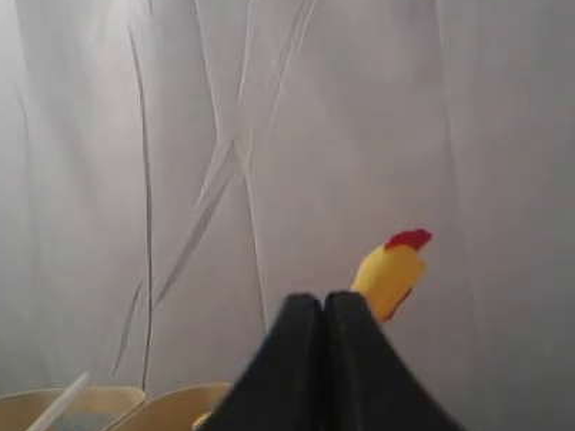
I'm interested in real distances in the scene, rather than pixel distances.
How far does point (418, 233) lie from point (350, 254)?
32.6cm

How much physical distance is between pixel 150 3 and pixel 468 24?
395mm

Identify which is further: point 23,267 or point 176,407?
point 23,267

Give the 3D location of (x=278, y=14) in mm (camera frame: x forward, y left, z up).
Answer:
(821, 11, 238)

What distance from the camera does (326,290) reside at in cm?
84.2

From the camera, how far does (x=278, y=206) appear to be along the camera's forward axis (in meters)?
0.85

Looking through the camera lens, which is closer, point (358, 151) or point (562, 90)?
point (562, 90)

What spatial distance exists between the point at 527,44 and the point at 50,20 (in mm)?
599

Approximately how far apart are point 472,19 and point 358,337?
717 mm

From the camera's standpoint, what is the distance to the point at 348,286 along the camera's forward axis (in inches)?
32.75

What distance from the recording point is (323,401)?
0.10 metres

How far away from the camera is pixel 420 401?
84mm

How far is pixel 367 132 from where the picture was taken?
0.80 meters

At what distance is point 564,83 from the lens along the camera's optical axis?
0.73m

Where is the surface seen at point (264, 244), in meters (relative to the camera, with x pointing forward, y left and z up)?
(0.861, 0.027, -0.035)

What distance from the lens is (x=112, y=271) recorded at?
93.1 cm

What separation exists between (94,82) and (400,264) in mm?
569

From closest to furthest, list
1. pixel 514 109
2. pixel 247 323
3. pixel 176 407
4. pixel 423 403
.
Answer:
pixel 423 403 → pixel 176 407 → pixel 514 109 → pixel 247 323

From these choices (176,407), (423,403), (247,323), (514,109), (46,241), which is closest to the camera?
(423,403)

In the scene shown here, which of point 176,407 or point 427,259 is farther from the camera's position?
point 427,259

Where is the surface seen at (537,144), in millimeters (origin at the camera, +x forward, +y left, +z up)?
(746, -270, 76)

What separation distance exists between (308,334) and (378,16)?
2.388 ft

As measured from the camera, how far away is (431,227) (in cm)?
79.0
